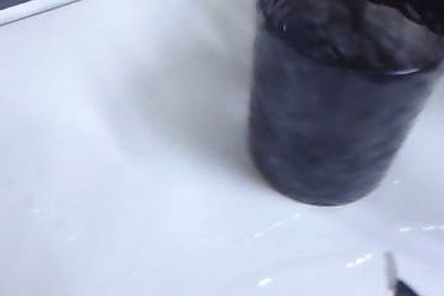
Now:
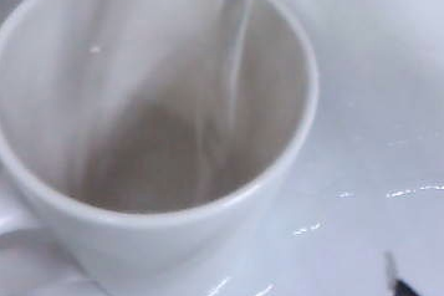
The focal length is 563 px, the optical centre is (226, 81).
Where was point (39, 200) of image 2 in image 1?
out of view
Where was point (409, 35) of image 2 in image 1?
[149, 138]
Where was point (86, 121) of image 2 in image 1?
out of view
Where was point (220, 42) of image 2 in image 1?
out of view
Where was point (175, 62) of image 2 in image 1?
out of view
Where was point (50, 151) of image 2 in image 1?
out of view
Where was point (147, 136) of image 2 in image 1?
out of view
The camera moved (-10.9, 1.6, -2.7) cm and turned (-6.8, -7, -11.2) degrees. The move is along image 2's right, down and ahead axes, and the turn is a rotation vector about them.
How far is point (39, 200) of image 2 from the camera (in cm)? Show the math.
Same point in image 1: out of view, so can't triangulate
Estimated depth ≈ 12.7 cm
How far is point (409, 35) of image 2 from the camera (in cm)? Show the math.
Same point in image 1: (149, 138)
Lens distortion: small
Corrected for the turn = (149, 138) rotated by (6.8, 7, 11.2) degrees = (215, 62)
Shift in x = 215 − 409 = -194 px
Pixels from centre = 215 − 226 = -11 px
Depth = (focal length × move right − pixels from centre × move ahead) / shift = (563 × (-10.9) − (-11) × (-2.7)) / (-194) = (-6136.7 − 29.7) / (-194) = -6166.4 / (-194) = 31.8 cm
